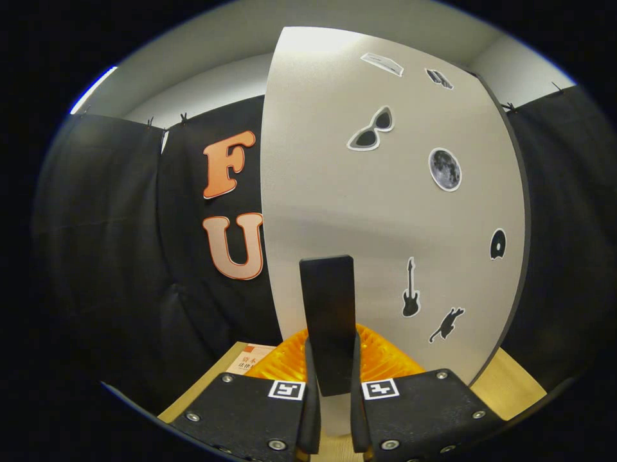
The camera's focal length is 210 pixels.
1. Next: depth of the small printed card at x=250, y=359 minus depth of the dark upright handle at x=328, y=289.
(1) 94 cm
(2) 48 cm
2
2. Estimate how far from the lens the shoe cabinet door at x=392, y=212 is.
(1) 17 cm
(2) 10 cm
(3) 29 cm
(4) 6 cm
1
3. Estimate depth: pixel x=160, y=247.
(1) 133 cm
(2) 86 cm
2
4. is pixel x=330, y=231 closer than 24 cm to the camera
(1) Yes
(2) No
1
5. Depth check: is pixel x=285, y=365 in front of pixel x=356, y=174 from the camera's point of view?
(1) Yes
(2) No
1
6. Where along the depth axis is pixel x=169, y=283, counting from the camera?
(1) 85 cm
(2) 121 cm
1
